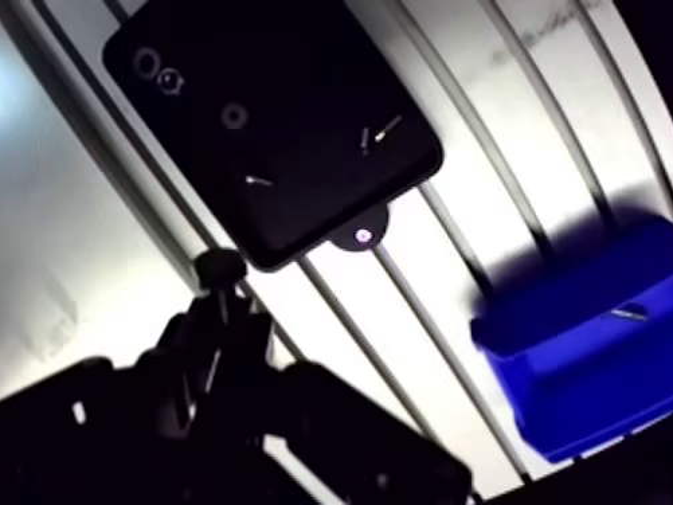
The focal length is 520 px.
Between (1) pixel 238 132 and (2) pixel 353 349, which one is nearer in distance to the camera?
(1) pixel 238 132

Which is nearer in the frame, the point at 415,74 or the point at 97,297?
the point at 415,74

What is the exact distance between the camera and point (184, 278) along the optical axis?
0.372 m

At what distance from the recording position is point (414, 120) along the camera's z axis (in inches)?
12.23

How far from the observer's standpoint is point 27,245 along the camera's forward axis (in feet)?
1.253

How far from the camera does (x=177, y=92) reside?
0.317 metres

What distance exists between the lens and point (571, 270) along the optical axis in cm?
32.2

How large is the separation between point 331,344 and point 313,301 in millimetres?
38

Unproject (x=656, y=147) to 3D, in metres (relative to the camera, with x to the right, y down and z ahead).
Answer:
(0.215, -0.072, 0.293)

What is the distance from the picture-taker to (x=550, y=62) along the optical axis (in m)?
0.286

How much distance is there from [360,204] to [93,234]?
8.16 inches

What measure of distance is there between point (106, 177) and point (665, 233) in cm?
39.0

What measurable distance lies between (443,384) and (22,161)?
38.0cm

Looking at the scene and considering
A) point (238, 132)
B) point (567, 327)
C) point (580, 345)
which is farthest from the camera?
point (580, 345)

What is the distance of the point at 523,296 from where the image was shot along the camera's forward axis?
1.090ft

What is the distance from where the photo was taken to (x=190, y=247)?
37.5cm

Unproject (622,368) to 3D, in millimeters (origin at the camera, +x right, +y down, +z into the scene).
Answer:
(212, 84, 331)

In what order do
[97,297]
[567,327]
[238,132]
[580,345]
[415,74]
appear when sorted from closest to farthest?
[567,327] → [415,74] → [238,132] → [580,345] → [97,297]

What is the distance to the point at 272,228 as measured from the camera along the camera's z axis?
0.350m

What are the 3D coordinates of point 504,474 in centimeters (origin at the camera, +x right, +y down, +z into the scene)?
(15.1, 19.7, 41.1)

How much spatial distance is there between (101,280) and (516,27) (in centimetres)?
35.4

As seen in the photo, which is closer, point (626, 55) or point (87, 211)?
point (626, 55)

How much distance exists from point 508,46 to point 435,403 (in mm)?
269
